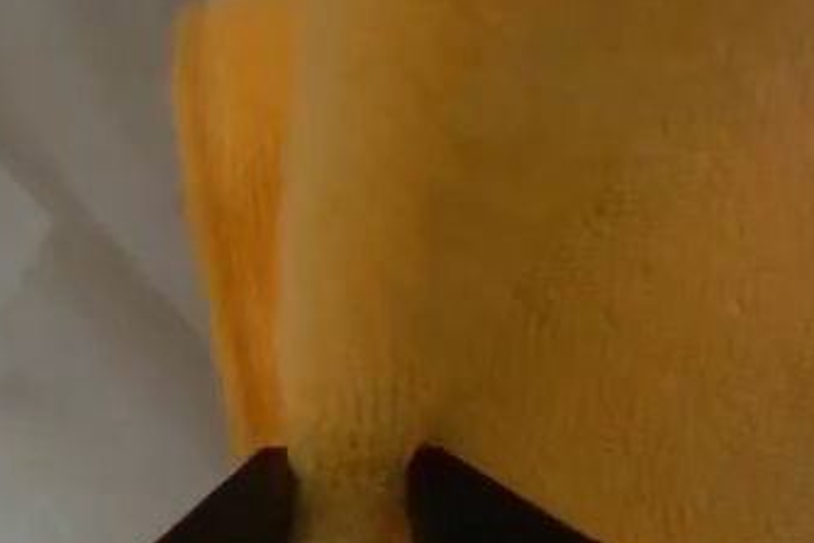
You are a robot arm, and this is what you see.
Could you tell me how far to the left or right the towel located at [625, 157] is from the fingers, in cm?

Something like 3.8 centimeters right.

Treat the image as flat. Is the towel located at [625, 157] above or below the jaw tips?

The towel located at [625, 157] appears above the jaw tips in the image.

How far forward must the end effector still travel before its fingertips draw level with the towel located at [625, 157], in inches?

Approx. 0.8 inches.

